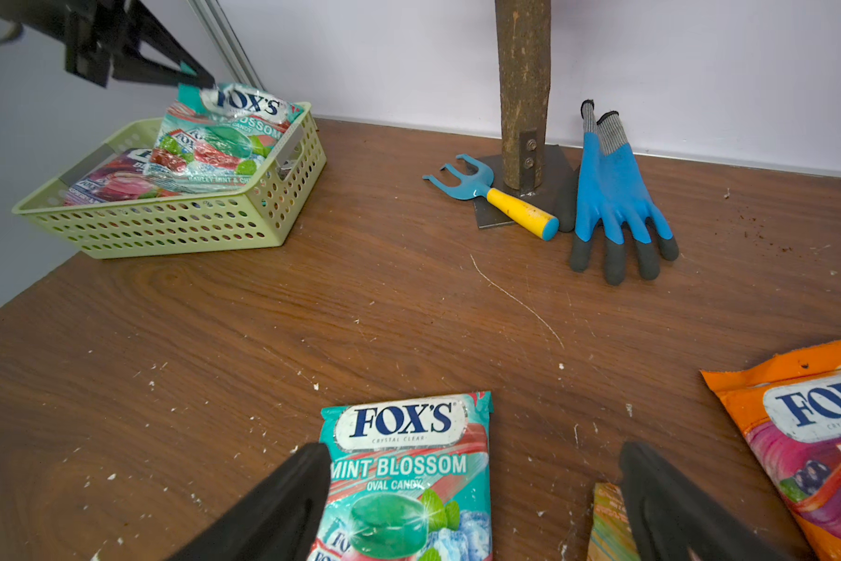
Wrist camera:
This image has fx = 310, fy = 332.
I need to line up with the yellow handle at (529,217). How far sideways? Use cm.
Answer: 7.4 cm to the right
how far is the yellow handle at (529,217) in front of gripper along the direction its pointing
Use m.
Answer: About 0.283 m
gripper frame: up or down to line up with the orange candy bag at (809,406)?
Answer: Down
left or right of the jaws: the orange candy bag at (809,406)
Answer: Right
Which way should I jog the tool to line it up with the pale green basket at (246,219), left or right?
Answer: Left
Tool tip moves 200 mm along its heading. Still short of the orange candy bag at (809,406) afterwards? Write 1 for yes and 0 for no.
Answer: 0
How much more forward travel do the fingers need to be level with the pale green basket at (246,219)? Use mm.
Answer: About 299 mm
